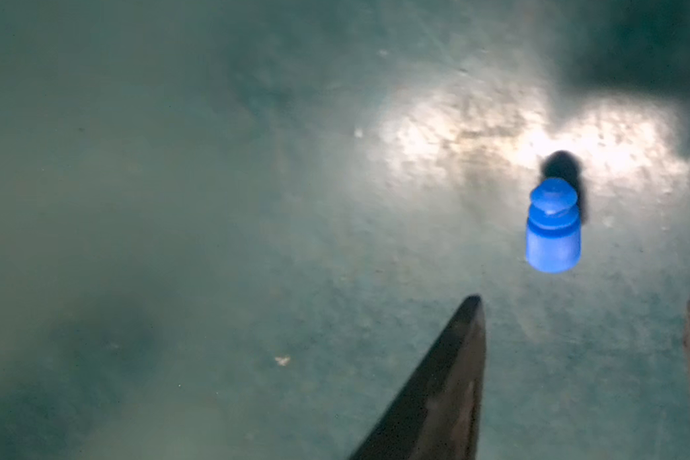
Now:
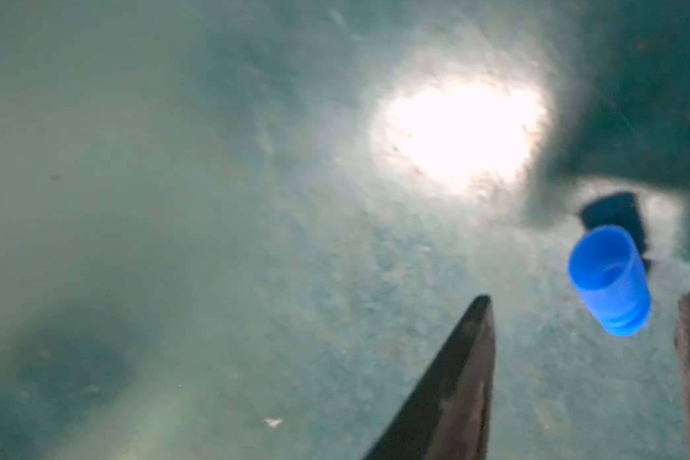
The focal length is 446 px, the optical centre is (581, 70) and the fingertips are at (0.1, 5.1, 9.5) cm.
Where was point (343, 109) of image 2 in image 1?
[334, 40]
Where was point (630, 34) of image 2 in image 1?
out of view
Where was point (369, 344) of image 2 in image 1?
[365, 267]
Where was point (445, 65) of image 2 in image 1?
out of view
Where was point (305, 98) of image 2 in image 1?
[300, 33]
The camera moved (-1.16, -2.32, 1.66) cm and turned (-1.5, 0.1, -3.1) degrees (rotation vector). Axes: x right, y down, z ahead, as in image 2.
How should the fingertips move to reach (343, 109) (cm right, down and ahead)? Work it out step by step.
In image 1: (334, 40)
Lens distortion: small
With the camera's turn undone = (334, 40) rotated by (1.5, -0.1, 3.1) degrees = (335, 15)
Parallax in y = 15 - 109 = -94 px
Pixels from centre = 15 - 70 = -55 px
Depth = (focal length * move down - pixels from centre * move ahead) / parallax = (446 * (-2.32) - (-55) * 1.66) / (-94) = (-1034.72 - (-91.3)) / (-94) = -943.42 / (-94) = 10.0 cm
Right of the camera = (x - centre x) * depth / focal length = (343 - 581) * 10.0 / 446 = -5.3 cm
Down from the camera = (y - centre y) * depth / focal length = (109 - 70) * 10.0 / 446 = 0.9 cm
From the fingertips = (right, down, depth) - fingertips = (-5.3, 0.9, 10.0) - (0.1, 5.1, 9.5) = (-5.4, -4.2, 0.5) cm
If I closed now, would that point be between the fingertips? no
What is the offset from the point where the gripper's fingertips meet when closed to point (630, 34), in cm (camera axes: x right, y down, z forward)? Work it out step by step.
In image 1: out of view, so can't triangulate
Estimated depth: about 8.7 cm
Right of the camera = (x - centre x) * depth / focal length = (630 - 581) * 8.7 / 446 = 1.0 cm
Down from the camera = (y - centre y) * depth / focal length = (34 - 70) * 8.7 / 446 = -0.7 cm
From the fingertips = (right, down, depth) - fingertips = (1.0, -0.7, 8.7) - (0.1, 5.1, 9.5) = (0.9, -5.8, -0.8) cm
If I closed now, would that point be between the fingertips? no
